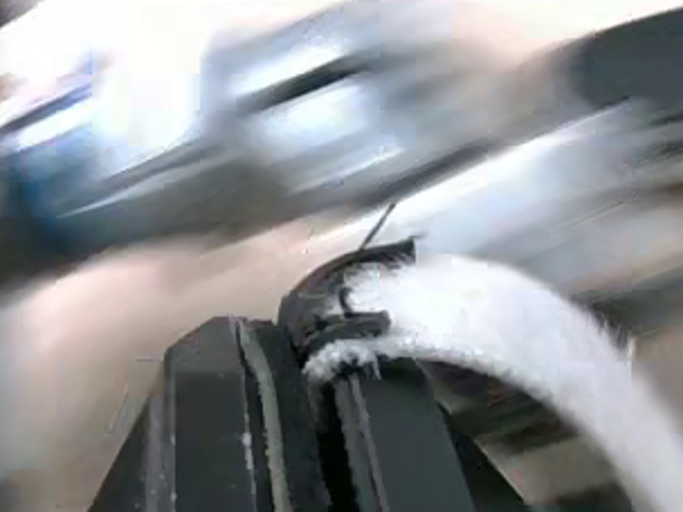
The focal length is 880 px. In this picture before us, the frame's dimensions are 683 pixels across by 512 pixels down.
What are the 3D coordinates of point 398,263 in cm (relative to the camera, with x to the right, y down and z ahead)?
(0.5, 0.1, 8.7)

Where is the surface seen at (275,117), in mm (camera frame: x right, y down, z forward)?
(-17, -34, 215)

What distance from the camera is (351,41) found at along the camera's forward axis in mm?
214

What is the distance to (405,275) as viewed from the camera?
0.279ft

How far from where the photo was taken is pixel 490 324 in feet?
0.278

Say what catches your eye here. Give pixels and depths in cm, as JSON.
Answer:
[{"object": "white strap", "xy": [538, 367], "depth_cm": 8.6}]

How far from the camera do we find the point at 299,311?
8.1 cm

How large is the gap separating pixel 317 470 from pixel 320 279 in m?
0.024

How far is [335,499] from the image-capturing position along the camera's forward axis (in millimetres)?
66

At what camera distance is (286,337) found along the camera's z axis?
7.9 cm

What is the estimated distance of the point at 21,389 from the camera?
355 mm

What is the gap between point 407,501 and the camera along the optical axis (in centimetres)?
6.3
